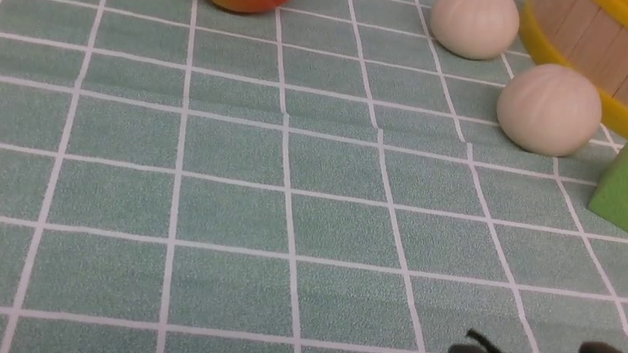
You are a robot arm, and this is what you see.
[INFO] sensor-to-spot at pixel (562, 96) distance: 36.1 cm
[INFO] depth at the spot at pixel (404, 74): 39.5 cm
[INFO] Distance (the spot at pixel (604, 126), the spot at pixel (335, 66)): 16.3 cm
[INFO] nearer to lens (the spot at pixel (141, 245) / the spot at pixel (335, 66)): The spot at pixel (141, 245)
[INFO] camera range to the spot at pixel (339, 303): 26.0 cm
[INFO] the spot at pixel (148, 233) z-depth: 25.7 cm
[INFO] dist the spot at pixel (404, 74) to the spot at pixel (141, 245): 20.1 cm
